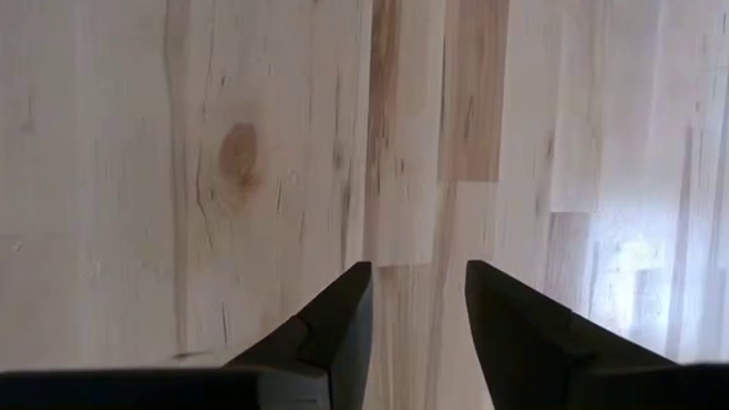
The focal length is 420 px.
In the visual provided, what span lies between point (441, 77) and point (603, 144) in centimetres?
13.7

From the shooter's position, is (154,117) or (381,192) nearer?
(154,117)

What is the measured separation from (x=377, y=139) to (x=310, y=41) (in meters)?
0.061

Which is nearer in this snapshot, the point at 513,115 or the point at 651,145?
the point at 513,115

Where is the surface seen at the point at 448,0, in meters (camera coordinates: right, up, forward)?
(0.048, 0.117, 0.237)

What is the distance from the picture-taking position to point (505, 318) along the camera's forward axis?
3.04 inches

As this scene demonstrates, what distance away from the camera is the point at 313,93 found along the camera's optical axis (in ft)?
0.709

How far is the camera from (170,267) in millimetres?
201

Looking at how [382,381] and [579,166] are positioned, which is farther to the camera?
[579,166]

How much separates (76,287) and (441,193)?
187mm

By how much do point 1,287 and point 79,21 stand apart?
4.58 inches

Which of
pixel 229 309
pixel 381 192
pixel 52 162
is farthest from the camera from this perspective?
pixel 381 192

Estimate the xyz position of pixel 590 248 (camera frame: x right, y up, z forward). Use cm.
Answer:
(16.2, -3.1, 29.1)

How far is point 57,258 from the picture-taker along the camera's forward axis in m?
0.186

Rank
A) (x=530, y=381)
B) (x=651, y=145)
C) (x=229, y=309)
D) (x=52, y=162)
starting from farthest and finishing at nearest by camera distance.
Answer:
(x=651, y=145) → (x=229, y=309) → (x=52, y=162) → (x=530, y=381)

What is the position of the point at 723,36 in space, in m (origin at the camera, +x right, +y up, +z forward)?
(0.289, 0.136, 0.321)

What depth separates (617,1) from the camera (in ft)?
0.918

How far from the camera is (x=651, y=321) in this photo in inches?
12.63

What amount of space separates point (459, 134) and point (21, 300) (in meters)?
0.228

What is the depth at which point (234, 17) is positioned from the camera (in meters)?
0.201

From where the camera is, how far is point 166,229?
199 millimetres

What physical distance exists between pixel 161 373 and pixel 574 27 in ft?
1.017

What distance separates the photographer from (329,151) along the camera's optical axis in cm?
22.2
